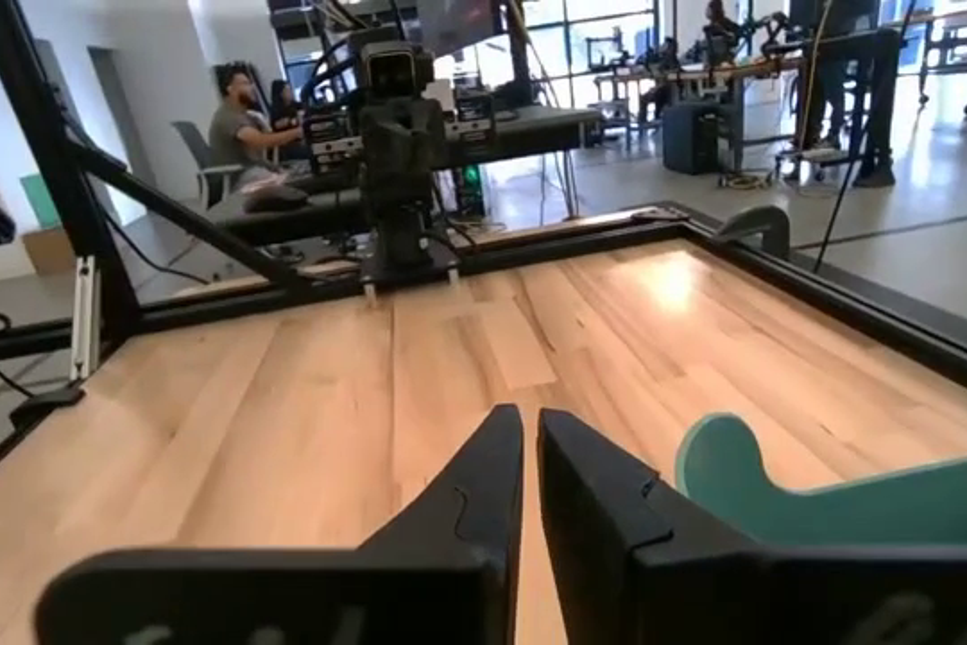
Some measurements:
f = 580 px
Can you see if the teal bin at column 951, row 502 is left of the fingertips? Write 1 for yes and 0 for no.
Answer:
0
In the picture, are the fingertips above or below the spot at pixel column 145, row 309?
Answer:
below
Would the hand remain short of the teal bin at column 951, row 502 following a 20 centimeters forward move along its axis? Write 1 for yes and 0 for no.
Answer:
0
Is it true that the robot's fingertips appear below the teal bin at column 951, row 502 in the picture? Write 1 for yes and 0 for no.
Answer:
0
